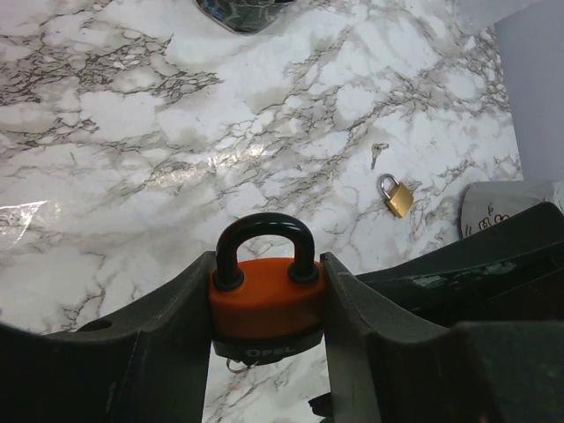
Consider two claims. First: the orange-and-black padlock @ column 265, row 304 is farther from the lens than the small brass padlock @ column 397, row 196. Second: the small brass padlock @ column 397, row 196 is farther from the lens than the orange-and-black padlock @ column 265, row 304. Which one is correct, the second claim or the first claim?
The second claim.
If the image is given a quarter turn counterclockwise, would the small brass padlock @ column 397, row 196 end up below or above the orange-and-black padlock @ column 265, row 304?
Above.
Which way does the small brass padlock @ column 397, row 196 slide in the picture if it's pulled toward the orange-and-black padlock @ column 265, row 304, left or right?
Left.
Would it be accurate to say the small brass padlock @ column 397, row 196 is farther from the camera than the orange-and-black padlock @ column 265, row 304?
Yes.
